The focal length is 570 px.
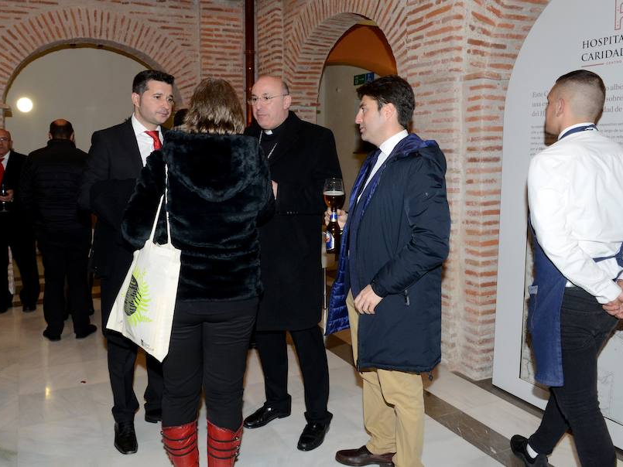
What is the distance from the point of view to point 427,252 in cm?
226

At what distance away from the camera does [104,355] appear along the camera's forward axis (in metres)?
4.72

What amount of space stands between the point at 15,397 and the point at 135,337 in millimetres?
2170

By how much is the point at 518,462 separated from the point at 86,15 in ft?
21.4

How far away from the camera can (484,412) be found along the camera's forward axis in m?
3.62

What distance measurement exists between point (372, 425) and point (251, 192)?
1.40m

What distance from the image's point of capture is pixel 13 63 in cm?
659

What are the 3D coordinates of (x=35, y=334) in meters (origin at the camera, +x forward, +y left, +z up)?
(5.22, 2.53, -0.93)

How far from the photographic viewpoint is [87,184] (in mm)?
2840

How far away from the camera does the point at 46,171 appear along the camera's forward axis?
16.0ft

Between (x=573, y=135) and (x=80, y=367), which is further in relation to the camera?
(x=80, y=367)

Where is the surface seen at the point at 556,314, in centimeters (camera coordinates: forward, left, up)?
(241, -103, -34)

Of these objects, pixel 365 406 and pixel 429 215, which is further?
pixel 365 406

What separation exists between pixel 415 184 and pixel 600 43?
5.53 ft

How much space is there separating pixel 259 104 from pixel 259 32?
476 cm

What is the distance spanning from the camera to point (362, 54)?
9211mm

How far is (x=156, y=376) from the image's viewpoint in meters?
3.42

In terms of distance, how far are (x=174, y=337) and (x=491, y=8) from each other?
3.06 meters

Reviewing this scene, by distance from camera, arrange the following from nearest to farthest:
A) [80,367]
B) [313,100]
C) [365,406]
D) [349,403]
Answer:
[365,406] < [349,403] < [80,367] < [313,100]

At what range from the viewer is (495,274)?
162 inches

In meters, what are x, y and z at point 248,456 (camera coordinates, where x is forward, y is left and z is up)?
(3.08, 0.34, -1.21)

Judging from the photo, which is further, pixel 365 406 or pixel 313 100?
pixel 313 100

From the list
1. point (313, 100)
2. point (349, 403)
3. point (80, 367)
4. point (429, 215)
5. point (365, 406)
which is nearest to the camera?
point (429, 215)
